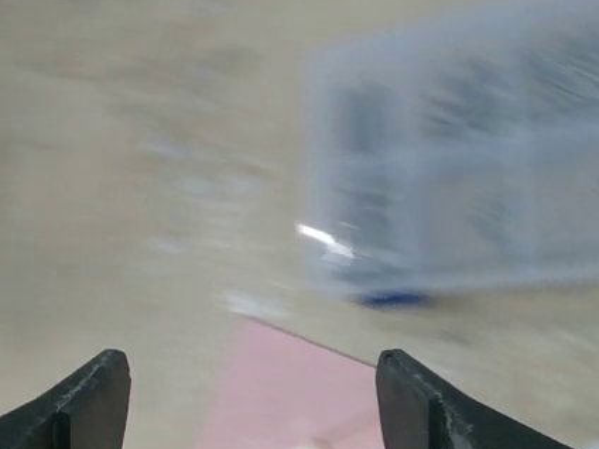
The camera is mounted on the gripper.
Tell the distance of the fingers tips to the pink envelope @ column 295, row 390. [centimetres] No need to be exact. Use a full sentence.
The pink envelope @ column 295, row 390 is located 20 centimetres from the end effector's fingertips.
